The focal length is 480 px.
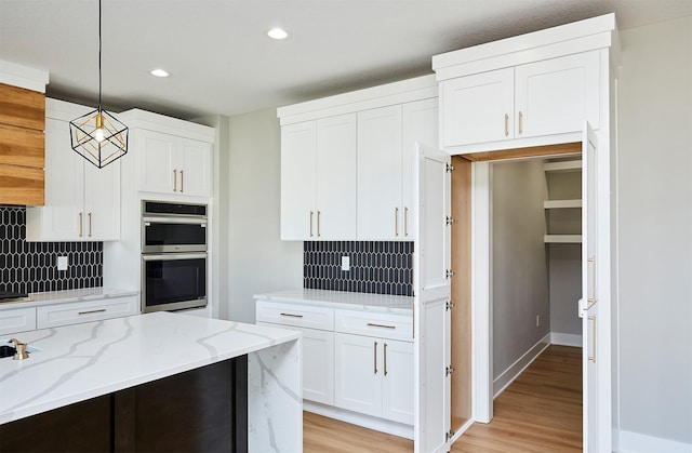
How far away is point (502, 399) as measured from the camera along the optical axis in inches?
158

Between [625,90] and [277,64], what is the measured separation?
7.69 feet

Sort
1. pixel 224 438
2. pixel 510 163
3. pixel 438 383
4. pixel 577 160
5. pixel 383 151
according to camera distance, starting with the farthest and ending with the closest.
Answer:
pixel 577 160
pixel 510 163
pixel 383 151
pixel 438 383
pixel 224 438

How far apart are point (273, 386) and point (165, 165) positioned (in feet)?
8.89

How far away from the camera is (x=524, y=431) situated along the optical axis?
3.36 m

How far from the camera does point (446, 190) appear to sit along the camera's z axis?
9.88 feet

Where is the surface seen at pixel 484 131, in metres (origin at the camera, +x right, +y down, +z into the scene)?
(0.83, -0.57, 2.85)

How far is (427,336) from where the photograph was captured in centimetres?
280

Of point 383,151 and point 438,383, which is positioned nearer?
point 438,383

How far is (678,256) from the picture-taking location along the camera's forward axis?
2836mm

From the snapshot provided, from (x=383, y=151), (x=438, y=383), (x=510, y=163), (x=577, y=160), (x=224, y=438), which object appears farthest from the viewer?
(x=577, y=160)

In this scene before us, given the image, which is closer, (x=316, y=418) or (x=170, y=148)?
(x=316, y=418)

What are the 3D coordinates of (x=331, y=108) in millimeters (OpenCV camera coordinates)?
(-117, -948, 3861)

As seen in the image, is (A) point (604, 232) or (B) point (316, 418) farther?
(B) point (316, 418)

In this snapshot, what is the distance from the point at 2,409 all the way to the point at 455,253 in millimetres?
2603

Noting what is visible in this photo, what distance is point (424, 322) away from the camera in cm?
276

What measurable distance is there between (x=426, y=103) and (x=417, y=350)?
174 centimetres

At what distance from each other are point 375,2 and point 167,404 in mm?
2268

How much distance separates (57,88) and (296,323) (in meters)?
2.83

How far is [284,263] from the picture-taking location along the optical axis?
15.0 ft

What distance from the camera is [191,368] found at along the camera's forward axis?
6.07ft

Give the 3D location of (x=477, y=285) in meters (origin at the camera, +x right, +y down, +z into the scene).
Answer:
(0.97, 0.44, 3.53)

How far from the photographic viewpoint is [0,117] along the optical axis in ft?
11.1
